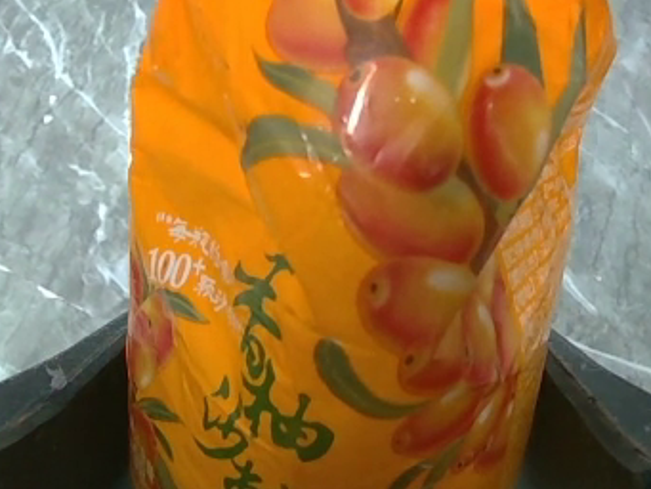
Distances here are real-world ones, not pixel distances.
1. how far away is the spot at (105, 434) from the spot at (296, 140)
Roughly is fine.
It comes to 6 centimeters.
2. What's the spatial distance between the orange bottle at (363, 251) and the spot at (640, 394)? Roughly is fine.
About 5 centimeters, straight-line.
3. In terms of distance from the camera, does the orange bottle at (363, 251) exceed the spot at (147, 329)?
no
